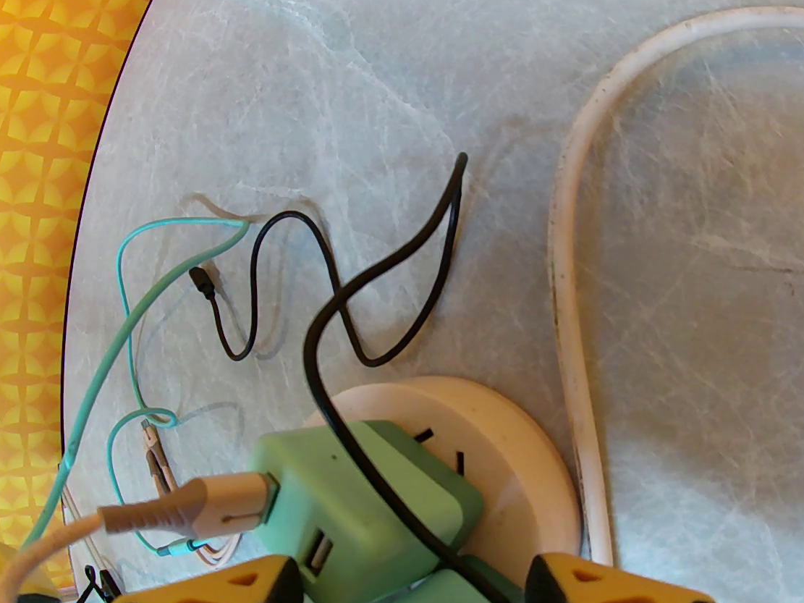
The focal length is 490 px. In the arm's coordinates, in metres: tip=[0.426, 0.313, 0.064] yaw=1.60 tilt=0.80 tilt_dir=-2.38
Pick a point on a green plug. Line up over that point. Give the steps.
Green plug: at (362, 504)
Spot straight below the gripper: (466, 532)
Error right in the picture: about -0.017 m
Error up in the picture: about 0.009 m
Picture right, in the arm's axes = (cos(yaw), sin(yaw)) = (cos(1.60), sin(1.60)) = (-0.029, 1.000)
Picture up, in the arm's axes = (-sin(yaw), cos(yaw)) = (-1.000, -0.029)
Move = error right * picture right + error up * picture up = -0.017 * (-0.029, 1.000) + 0.009 * (-1.000, -0.029) = (-0.009, -0.017) m
Goal = tip + move = (0.426, 0.313) + (-0.009, -0.017) = (0.417, 0.296) m
Length of the move = sqrt((-0.009)^2 + (-0.017)^2) = 0.019 m
Lined up already (within 0.02 m)? 0.019 < 0.02, so yes
